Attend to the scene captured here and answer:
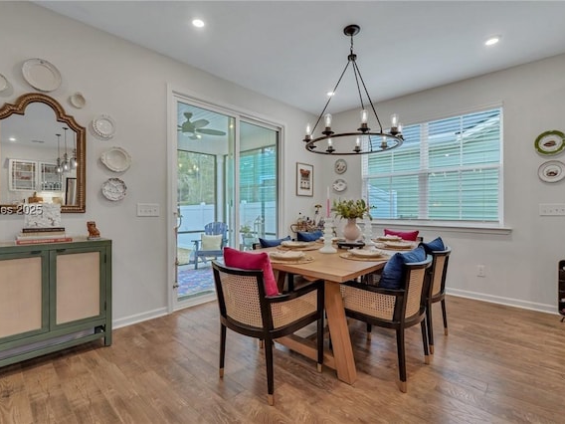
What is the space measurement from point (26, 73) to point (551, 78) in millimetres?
5024

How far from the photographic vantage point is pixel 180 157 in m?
3.41

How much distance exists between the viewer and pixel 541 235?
3.24 metres

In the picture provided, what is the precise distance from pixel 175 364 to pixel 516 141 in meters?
4.18

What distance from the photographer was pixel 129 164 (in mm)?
2878

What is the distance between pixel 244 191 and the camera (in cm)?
416

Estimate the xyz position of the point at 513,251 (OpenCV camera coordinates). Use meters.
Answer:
(2.70, 0.46, 3.42)

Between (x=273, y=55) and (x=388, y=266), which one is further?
(x=273, y=55)

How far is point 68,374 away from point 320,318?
69.9 inches

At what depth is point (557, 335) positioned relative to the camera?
259 centimetres

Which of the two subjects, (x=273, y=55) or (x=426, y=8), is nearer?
(x=426, y=8)

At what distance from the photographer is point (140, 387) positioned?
1.87 meters

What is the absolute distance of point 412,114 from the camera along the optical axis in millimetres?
4201

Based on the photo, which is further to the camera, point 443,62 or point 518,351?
point 443,62

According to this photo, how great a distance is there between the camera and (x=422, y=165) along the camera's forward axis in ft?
13.7

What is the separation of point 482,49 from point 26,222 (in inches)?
175

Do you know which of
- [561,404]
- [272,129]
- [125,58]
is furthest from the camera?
[272,129]

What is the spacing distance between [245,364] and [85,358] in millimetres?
1231

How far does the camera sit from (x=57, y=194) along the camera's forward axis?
2457 mm

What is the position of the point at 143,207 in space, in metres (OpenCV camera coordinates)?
(-1.42, -0.05, 3.00)

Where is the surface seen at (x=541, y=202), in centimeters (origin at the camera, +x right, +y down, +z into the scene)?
(287, -11, 324)

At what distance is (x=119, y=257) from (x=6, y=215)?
893 mm

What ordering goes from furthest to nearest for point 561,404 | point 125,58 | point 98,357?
point 125,58 → point 98,357 → point 561,404
